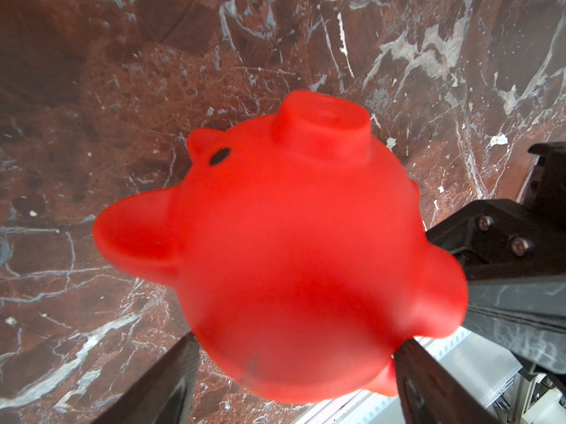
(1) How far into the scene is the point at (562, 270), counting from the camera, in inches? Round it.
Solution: around 3 inches
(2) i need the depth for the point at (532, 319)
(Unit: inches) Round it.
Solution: around 3 inches
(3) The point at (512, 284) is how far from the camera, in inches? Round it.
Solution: around 3 inches
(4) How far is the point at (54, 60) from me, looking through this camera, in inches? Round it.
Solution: around 4 inches
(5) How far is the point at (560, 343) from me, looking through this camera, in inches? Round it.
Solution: around 3 inches
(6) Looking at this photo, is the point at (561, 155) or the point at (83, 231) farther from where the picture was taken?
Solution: the point at (83, 231)
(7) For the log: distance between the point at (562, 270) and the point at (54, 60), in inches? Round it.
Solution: around 8 inches
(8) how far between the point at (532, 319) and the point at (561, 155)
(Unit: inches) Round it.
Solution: around 3 inches
